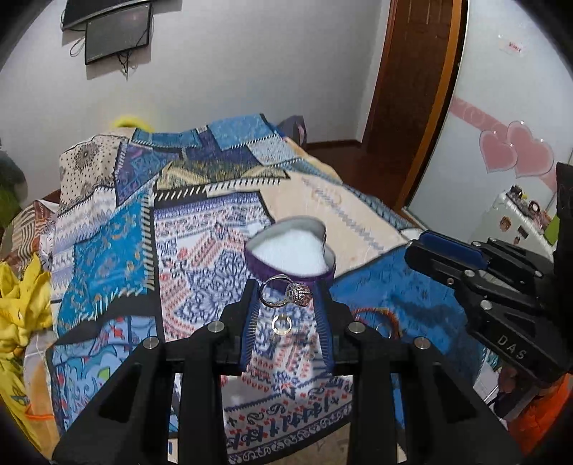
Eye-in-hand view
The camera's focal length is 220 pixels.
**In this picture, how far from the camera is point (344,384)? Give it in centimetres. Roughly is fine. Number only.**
15

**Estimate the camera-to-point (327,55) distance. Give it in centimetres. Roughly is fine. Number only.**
132

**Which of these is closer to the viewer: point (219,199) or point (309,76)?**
point (219,199)

